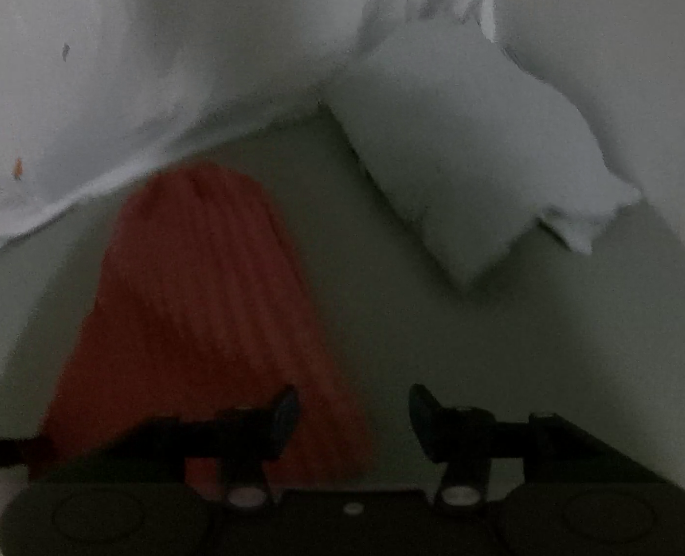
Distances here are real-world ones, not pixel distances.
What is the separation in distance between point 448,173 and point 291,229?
149 millimetres

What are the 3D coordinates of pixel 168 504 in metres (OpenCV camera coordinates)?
(-0.030, 0.037, 0.047)

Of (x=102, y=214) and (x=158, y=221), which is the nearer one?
(x=158, y=221)

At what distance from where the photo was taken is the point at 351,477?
170mm

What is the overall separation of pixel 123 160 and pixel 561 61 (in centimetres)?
72.6

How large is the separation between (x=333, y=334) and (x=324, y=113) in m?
0.411

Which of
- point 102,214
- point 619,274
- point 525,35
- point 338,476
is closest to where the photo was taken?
point 338,476

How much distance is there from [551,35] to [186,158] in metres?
0.595

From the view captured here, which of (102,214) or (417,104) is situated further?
(102,214)

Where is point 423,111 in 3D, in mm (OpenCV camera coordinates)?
(74, -156, 309)

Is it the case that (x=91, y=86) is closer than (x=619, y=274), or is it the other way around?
(x=619, y=274)

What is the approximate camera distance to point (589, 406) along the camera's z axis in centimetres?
16.5

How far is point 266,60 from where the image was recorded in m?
0.482

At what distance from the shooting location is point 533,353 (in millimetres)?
197

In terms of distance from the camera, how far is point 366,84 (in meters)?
0.393

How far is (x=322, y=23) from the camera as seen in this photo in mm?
445

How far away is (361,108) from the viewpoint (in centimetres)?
38.1

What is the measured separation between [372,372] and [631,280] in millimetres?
207

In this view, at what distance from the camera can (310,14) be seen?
43.3cm

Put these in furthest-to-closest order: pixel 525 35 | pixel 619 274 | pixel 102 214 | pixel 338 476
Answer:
pixel 102 214 > pixel 525 35 > pixel 619 274 > pixel 338 476

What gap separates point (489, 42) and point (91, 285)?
541 mm

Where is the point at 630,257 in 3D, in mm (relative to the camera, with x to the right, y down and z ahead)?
(228, -20, 223)

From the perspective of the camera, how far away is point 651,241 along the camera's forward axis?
22.8 centimetres
